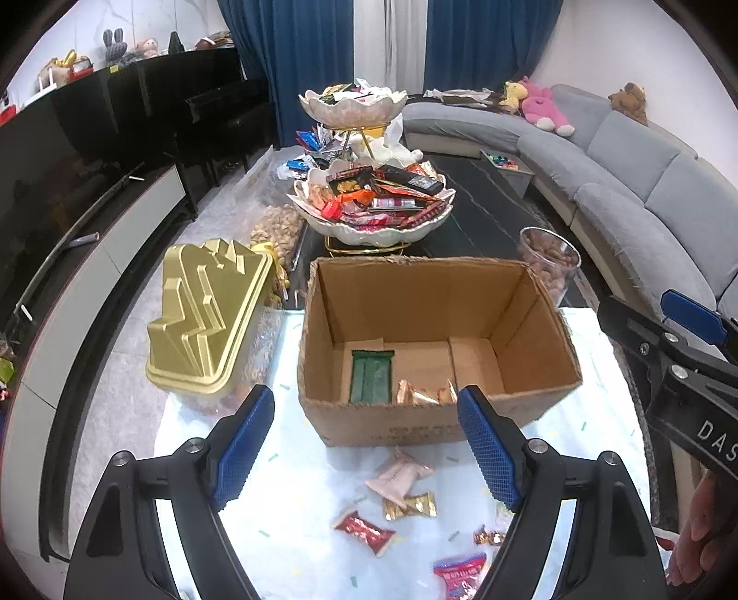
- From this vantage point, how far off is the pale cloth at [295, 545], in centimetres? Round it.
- Somewhere near 22 centimetres.
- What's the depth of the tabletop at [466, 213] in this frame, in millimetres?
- Looks like 616 millimetres.
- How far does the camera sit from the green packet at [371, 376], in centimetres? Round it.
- That's 33 centimetres.
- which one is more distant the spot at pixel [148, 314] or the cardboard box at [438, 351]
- The spot at pixel [148, 314] lies farther out.
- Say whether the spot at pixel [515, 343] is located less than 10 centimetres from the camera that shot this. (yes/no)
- No.
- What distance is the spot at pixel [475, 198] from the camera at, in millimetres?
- It's roughly 664 millimetres from the lens.
